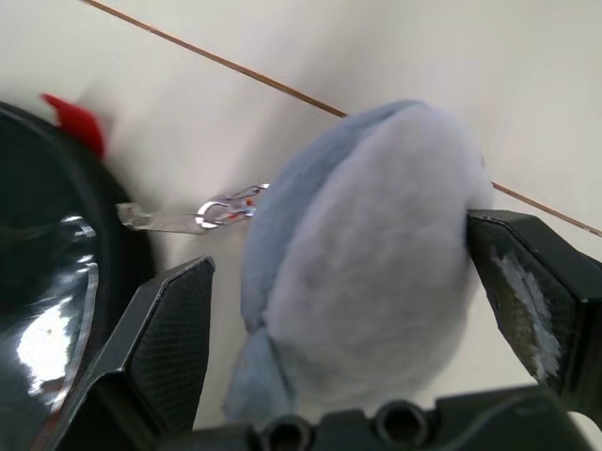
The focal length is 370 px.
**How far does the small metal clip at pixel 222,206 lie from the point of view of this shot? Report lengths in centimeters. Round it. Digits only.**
15

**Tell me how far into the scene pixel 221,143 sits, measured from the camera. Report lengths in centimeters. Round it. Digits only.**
16

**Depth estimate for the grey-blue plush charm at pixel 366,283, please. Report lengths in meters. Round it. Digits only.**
0.08

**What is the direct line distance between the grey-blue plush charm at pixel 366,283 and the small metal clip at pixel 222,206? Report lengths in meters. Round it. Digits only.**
0.08

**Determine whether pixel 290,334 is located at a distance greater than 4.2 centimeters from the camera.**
yes

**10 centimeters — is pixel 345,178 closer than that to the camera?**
yes

